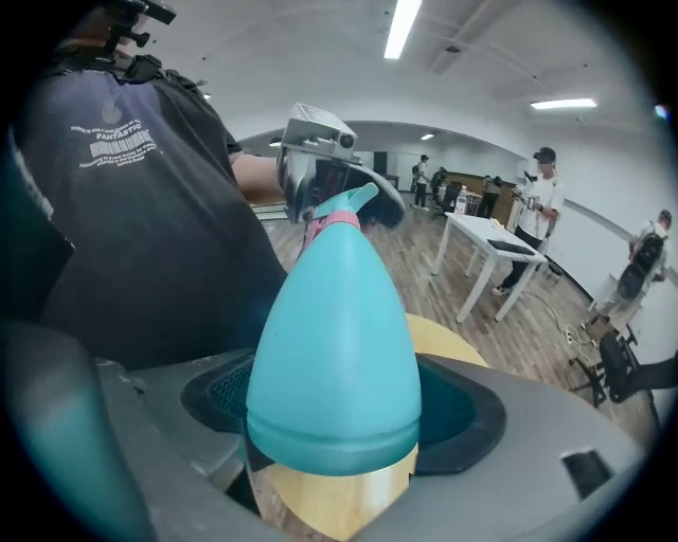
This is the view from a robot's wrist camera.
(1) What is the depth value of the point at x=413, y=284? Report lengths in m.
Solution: The camera is 1.93m from the point at x=413, y=284.
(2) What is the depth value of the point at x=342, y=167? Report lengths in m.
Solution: The camera is 0.18m from the point at x=342, y=167.
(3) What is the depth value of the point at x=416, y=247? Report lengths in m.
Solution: The camera is 2.76m from the point at x=416, y=247.
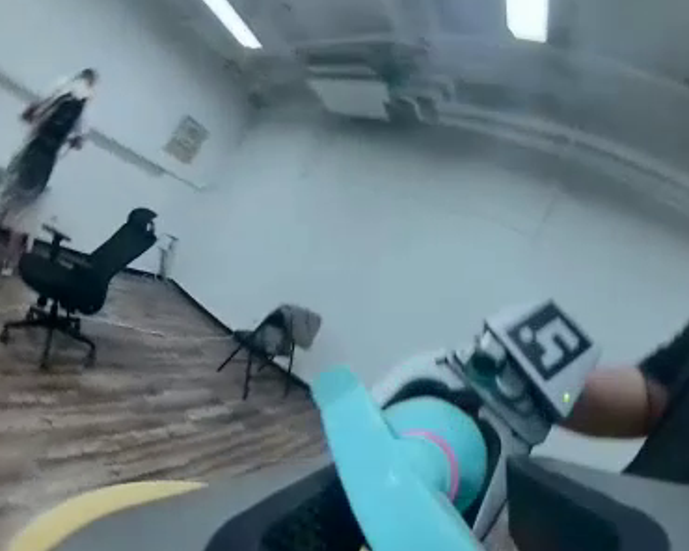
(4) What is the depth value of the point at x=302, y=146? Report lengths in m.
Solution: The camera is 3.97m from the point at x=302, y=146.
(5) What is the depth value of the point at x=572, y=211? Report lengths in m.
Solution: The camera is 1.99m from the point at x=572, y=211.
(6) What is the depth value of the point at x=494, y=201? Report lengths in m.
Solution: The camera is 2.41m from the point at x=494, y=201.
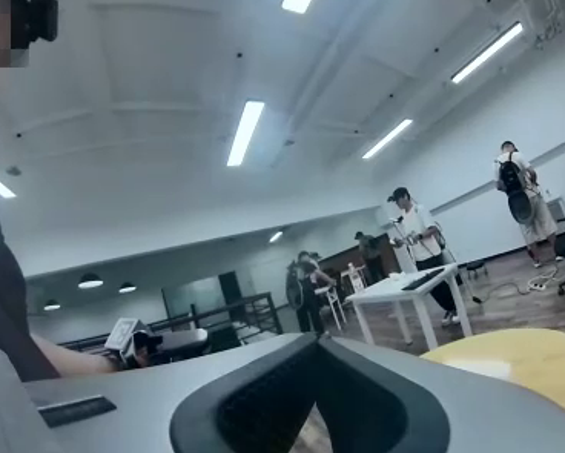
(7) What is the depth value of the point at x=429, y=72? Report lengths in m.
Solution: The camera is 3.00m from the point at x=429, y=72.
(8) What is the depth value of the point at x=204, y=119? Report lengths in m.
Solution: The camera is 3.47m from the point at x=204, y=119.
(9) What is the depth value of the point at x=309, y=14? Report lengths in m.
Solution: The camera is 2.15m from the point at x=309, y=14.
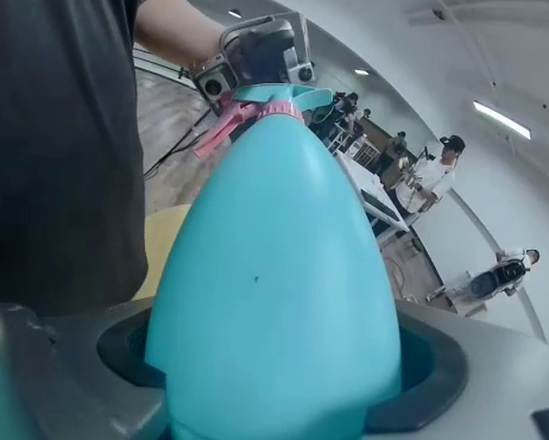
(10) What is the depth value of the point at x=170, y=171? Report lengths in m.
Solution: The camera is 1.62m from the point at x=170, y=171.
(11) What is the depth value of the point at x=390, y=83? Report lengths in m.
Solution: The camera is 2.98m from the point at x=390, y=83.
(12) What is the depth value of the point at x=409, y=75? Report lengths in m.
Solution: The camera is 2.70m from the point at x=409, y=75.
